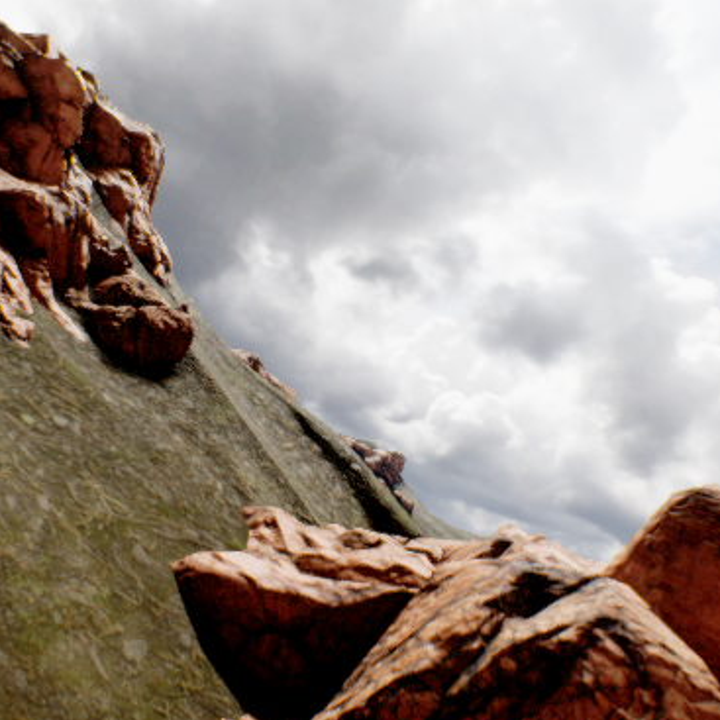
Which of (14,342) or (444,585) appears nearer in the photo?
(444,585)

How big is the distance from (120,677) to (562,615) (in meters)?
13.3

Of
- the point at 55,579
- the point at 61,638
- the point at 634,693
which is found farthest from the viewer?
the point at 55,579

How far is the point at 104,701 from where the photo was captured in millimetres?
18319

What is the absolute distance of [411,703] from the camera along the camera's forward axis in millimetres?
19059

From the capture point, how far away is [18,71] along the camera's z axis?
44388mm

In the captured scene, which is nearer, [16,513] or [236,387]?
[16,513]

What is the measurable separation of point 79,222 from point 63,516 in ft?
79.2

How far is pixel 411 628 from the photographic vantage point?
912 inches

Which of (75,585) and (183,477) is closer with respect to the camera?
(75,585)

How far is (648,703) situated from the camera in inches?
664

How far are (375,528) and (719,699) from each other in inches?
1761

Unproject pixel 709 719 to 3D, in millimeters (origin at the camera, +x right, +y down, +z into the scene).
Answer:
(8791, 8993, 16991)

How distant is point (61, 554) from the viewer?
70.9ft

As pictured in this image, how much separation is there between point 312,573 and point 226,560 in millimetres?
4668

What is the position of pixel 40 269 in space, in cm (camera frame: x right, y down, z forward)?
(-1903, -544, 3631)

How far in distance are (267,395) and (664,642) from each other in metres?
52.8

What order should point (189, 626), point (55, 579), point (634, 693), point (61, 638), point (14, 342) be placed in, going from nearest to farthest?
point (634, 693) < point (61, 638) < point (55, 579) < point (189, 626) < point (14, 342)

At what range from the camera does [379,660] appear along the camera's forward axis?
2245 cm

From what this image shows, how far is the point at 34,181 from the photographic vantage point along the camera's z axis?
4483 centimetres

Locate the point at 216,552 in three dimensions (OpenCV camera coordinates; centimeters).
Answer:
(-624, 817, 2763)

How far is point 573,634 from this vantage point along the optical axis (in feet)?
61.1

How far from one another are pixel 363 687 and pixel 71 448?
51.3 ft
